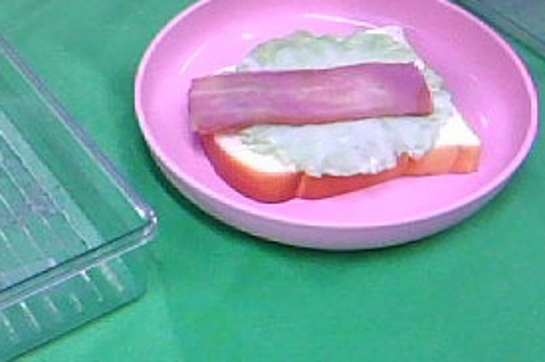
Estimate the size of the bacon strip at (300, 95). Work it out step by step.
True size ≈ 12.6 cm
Opposite edges: (188, 105), (427, 85)
Size in pixels = √((427 − 188)² + (105 − 85)²) = 240 px
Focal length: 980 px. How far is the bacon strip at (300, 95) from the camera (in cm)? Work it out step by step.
Distance = focal length × true size ÷ size in pixels = 980 × 12.6 ÷ 240 = 51.5 cm
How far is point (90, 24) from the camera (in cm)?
60.7
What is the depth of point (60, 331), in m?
0.45
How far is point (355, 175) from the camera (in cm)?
48.3
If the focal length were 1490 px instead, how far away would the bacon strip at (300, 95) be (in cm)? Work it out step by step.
Distance = focal length × true size ÷ size in pixels = 1490 × 12.6 ÷ 240 = 78.2 cm
